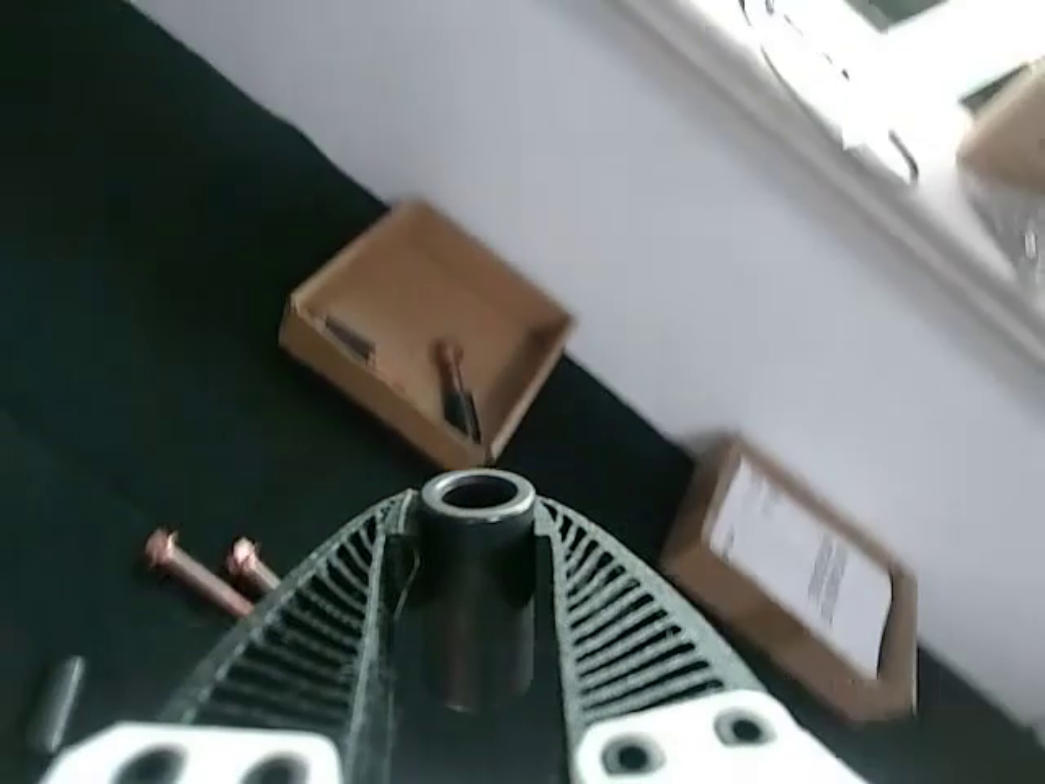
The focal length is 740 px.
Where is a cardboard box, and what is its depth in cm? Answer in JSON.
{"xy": [415, 285], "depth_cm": 55.7}
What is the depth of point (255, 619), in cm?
9.5
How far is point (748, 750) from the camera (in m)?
0.08
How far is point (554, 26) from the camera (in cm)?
46.7
